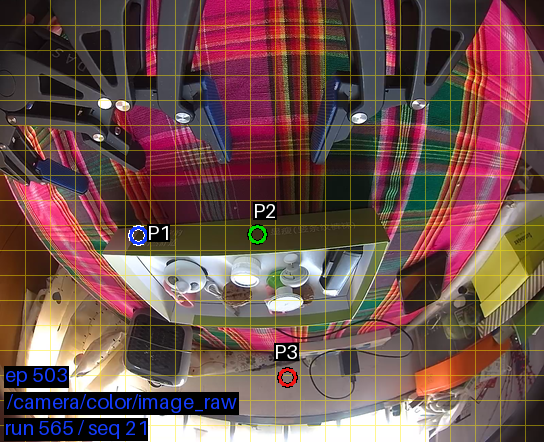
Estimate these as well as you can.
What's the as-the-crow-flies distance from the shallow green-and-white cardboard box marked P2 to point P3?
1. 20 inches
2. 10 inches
1
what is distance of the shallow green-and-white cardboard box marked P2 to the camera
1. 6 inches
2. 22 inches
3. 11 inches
1
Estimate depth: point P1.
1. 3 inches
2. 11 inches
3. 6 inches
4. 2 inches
3
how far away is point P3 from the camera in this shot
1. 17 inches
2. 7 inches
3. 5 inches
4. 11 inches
1
